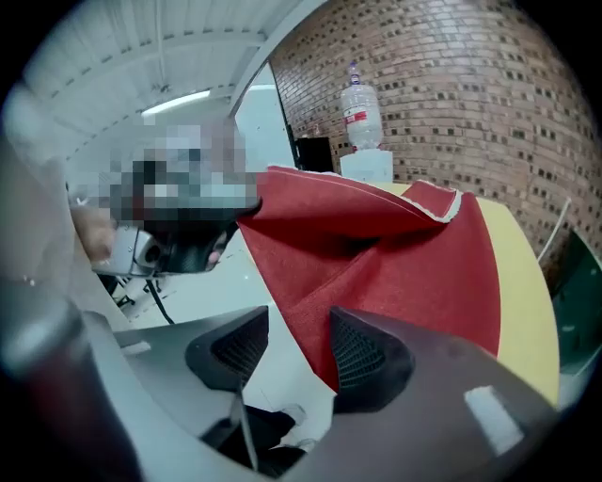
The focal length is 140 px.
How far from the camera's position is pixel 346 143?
3.955 feet

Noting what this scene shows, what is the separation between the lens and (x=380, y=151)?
0.846m

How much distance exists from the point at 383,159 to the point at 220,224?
106.9cm

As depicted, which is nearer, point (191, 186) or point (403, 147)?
point (191, 186)

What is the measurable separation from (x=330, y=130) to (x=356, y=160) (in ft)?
2.281

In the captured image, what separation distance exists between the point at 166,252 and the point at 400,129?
4.603 feet

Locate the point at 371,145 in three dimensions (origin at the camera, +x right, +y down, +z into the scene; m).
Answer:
(0.500, -0.651, 0.830)

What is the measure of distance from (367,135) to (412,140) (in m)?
0.381

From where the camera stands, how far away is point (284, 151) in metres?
1.054

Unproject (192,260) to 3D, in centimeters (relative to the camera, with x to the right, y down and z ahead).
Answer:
(-11.8, 2.4, 13.5)

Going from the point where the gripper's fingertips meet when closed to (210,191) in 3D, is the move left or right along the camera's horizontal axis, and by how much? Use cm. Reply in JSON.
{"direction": "left", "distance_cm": 7.1}

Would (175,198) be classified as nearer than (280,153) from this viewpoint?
Yes

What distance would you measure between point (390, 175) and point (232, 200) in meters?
1.202

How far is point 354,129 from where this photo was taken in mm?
796

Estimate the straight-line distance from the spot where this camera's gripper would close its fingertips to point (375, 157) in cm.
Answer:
100.4

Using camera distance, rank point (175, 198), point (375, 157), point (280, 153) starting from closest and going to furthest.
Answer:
point (175, 198) < point (375, 157) < point (280, 153)

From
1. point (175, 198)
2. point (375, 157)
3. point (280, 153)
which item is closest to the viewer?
point (175, 198)

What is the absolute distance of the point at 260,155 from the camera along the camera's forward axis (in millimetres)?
1452

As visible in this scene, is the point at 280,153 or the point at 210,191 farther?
the point at 280,153

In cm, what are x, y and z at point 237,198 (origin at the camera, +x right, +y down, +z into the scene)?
(-5.6, -3.7, 12.1)

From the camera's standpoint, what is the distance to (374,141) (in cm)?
80.9

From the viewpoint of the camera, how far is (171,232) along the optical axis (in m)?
0.118

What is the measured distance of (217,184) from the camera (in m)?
0.113

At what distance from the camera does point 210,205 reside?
11.0 centimetres

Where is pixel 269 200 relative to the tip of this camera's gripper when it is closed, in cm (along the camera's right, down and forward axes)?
(-2.2, -9.0, 2.6)

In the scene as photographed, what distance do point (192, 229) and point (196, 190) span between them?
4.4 cm
